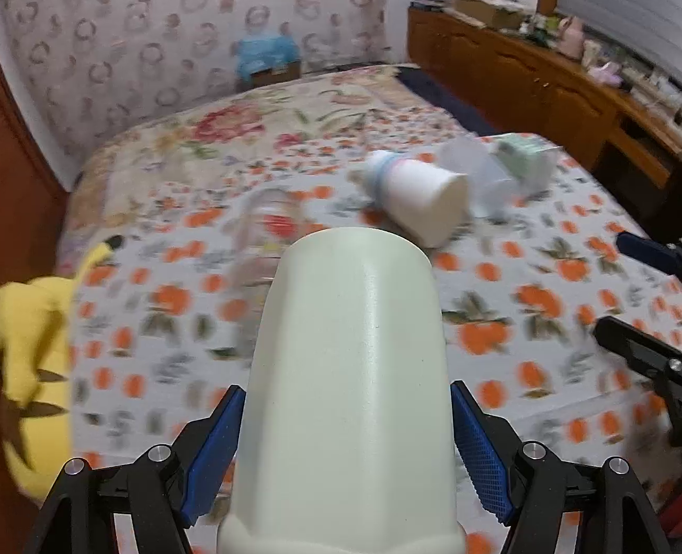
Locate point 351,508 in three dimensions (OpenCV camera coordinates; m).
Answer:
(0.002, 0.056, 0.064)

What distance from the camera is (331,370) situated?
0.288 feet

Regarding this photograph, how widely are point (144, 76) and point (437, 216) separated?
1998 millimetres

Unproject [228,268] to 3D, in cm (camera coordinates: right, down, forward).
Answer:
(-10.0, -0.9, 27.7)

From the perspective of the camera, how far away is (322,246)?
0.12m

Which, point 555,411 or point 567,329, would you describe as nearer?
point 555,411

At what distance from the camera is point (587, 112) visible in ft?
2.98

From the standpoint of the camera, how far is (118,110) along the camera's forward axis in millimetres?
1408

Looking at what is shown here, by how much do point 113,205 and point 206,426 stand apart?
92.0 centimetres

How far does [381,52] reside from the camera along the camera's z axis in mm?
1772

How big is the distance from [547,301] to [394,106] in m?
0.99

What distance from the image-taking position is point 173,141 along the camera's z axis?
959 millimetres

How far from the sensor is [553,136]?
1.13m

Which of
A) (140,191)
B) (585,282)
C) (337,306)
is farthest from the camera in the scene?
(140,191)

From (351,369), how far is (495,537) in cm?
18.0

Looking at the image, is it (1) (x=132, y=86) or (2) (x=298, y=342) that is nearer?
(2) (x=298, y=342)

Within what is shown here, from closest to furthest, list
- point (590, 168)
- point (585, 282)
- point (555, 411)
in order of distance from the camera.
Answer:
point (555, 411), point (585, 282), point (590, 168)

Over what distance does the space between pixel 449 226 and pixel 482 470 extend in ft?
0.74

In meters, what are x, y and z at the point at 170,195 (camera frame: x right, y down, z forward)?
(-0.441, -0.218, 0.738)

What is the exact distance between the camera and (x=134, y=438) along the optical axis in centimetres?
18.7

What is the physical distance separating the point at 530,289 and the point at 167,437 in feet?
1.05

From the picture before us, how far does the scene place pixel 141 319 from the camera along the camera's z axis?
0.25 m

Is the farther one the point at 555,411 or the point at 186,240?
the point at 186,240
